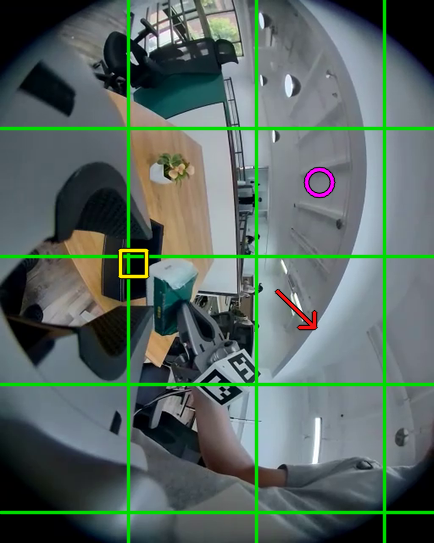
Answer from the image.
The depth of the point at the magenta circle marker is 3.03 meters.
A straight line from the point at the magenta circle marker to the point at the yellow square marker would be 5.38 meters long.
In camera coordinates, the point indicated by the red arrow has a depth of 1.54 meters.
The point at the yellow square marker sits 0.34 meters from the camera.
